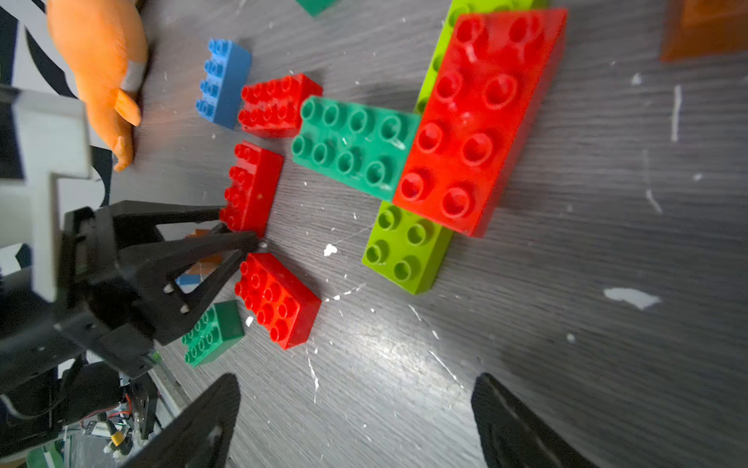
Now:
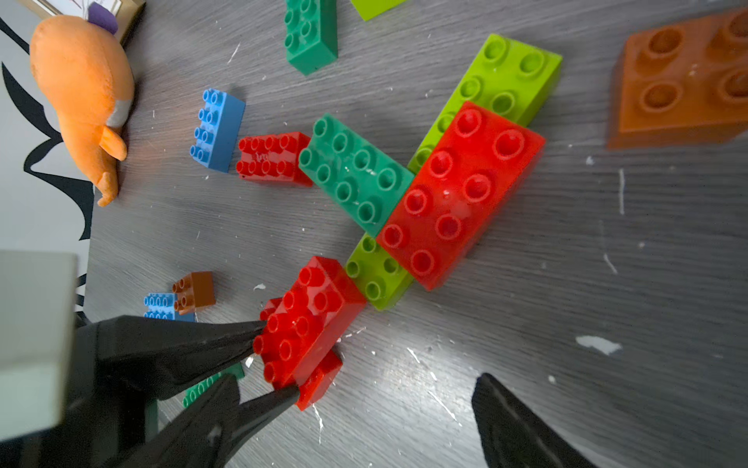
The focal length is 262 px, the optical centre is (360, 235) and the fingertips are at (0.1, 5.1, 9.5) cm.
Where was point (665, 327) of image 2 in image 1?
[719, 275]
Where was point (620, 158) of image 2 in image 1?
[677, 72]
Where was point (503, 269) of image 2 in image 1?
[520, 214]
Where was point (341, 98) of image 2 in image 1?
[349, 37]
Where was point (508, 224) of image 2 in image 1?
[529, 163]
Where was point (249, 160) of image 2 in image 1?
[251, 109]
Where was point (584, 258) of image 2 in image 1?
[622, 197]
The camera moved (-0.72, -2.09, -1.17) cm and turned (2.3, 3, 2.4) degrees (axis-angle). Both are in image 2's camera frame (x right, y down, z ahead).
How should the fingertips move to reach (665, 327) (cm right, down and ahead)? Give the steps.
In image 1: (719, 275)
Lens distortion: small
With the camera's turn undone = (719, 275) rotated by (-2.3, -3, -2.4) degrees = (685, 269)
Disparity in y = 269 − 327 = -58 px
Pixels from centre = 269 − 235 = 34 px
Depth = (focal length × move down − pixels from centre × move ahead) / disparity = (262 × (-2.09) − 34 × (-1.17)) / (-58) = (-547.58 − (-39.78)) / (-58) = -507.8 / (-58) = 8.8 cm
Right of the camera ≈ 10.2 cm
Down from the camera ≈ 2.8 cm
Offset = (right, down, depth) − fingertips = (10.2, 2.8, 8.8) − (0.1, 5.1, 9.5) = (10.1, -2.3, -0.7) cm
Between the fingers? no
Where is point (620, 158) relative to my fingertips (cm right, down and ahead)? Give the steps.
In image 1: (677, 72)
Lens distortion: small
With the camera's turn undone = (677, 72) rotated by (-2.3, -3, -2.4) degrees = (632, 83)
Disparity in y = 83 − 158 = -75 px
Pixels from centre = 83 − 235 = -152 px
Depth = (focal length × move down − pixels from centre × move ahead) / disparity = (262 × (-2.09) − (-152) × (-1.17)) / (-75) = (-547.58 − 177.84) / (-75) = -725.42 / (-75) = 9.7 cm
Right of the camera ≈ 9.7 cm
Down from the camera ≈ -2.7 cm
Offset = (right, down, depth) − fingertips = (9.7, -2.7, 9.7) − (0.1, 5.1, 9.5) = (9.6, -7.8, 0.2) cm
Between the fingers? no
